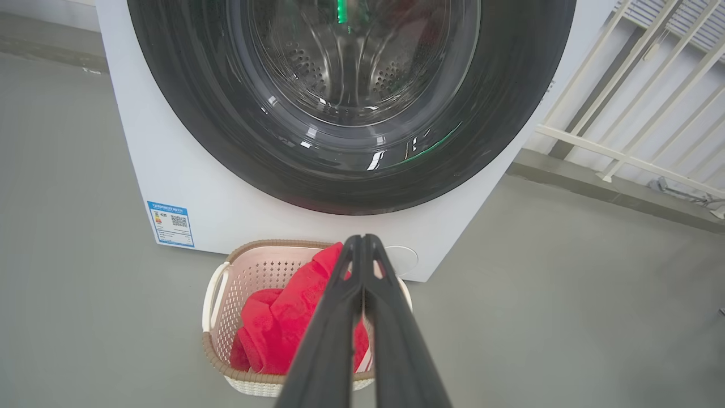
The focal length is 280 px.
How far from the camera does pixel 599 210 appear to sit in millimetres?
1294

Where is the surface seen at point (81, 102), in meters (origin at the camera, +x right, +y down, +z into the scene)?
(-0.806, -0.269, 0.753)

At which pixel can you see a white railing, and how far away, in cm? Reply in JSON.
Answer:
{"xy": [623, 114], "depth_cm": 124.0}

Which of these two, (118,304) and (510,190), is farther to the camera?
(510,190)

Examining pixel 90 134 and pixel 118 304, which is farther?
pixel 90 134

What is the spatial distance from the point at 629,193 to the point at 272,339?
5.807ft

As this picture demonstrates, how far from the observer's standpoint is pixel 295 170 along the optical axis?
40.6cm

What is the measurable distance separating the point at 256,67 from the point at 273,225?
0.882 feet

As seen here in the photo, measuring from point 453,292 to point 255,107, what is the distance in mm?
595

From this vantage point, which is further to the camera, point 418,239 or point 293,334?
point 418,239

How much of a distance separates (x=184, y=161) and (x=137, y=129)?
7.4 centimetres

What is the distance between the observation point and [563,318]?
27.69 inches

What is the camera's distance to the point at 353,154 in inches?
16.77

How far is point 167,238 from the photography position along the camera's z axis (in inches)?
20.85

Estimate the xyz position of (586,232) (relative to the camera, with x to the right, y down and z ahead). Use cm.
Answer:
(92.0, 14.6, 111.2)

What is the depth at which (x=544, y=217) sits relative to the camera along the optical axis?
3.610 ft

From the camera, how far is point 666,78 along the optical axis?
113.7 cm

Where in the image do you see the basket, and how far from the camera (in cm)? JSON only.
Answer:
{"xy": [255, 266], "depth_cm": 46.8}

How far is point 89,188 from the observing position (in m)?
0.612
